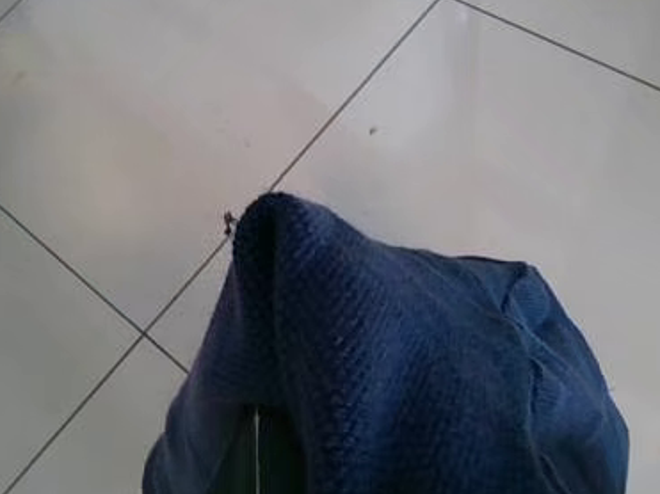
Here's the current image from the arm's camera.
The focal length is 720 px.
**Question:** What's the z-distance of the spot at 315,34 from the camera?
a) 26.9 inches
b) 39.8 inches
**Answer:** b) 39.8 inches

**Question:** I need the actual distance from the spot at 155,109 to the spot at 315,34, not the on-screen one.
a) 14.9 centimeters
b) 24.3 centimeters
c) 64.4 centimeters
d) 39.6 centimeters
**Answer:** b) 24.3 centimeters

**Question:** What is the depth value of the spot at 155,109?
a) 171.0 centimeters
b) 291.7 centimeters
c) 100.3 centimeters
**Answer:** c) 100.3 centimeters

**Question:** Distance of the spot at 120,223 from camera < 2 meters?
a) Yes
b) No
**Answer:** a) Yes

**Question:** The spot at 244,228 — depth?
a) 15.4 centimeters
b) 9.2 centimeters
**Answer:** b) 9.2 centimeters

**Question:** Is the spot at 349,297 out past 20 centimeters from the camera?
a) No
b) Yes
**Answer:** a) No

